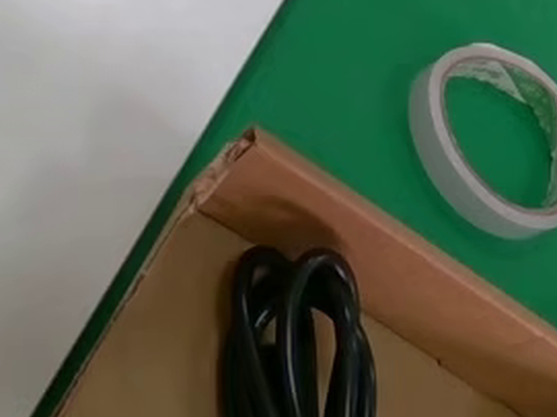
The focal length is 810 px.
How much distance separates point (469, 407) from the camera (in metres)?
0.307

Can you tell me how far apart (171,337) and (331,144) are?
0.103 meters

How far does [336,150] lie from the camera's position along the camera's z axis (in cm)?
31.6

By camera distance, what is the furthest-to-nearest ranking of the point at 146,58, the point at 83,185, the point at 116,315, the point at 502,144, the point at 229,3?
the point at 502,144 > the point at 229,3 > the point at 146,58 > the point at 83,185 > the point at 116,315

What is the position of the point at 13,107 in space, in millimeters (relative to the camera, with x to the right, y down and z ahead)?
(-83, -32, 259)

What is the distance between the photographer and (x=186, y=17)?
302 millimetres

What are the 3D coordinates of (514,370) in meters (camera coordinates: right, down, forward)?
(0.087, 0.059, 0.292)

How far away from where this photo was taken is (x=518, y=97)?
1.243 feet

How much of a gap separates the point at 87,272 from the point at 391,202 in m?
0.126

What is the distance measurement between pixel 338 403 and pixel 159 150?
10.4cm

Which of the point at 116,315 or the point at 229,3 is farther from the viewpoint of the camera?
the point at 229,3

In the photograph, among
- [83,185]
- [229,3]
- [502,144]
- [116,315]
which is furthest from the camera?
[502,144]

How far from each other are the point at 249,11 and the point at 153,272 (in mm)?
116

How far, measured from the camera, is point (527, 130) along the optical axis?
377 mm

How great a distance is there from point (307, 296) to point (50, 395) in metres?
0.080

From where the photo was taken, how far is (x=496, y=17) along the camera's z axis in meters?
0.392

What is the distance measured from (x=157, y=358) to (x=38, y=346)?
0.036 meters

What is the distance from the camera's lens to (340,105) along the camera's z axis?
0.324 metres

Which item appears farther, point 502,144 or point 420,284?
point 502,144

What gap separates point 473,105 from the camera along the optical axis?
364 millimetres

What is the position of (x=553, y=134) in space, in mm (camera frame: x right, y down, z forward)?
(132, -36, 377)

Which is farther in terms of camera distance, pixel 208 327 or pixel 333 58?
pixel 333 58

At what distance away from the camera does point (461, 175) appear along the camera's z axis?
0.325 metres
